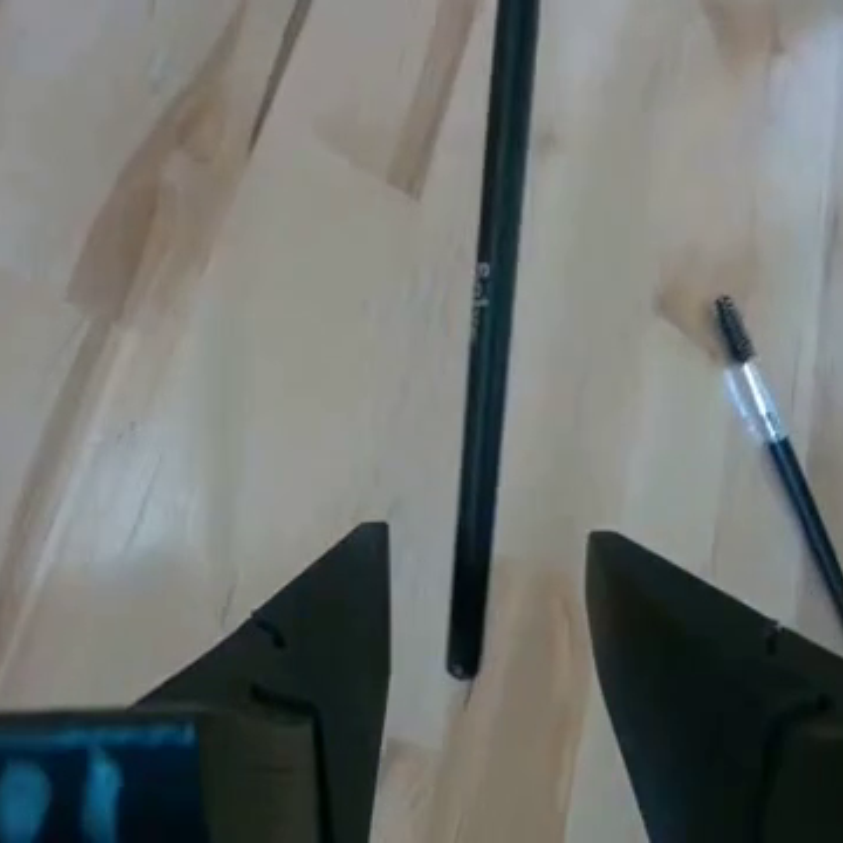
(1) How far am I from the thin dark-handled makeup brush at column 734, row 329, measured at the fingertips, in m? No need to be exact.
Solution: 0.18 m
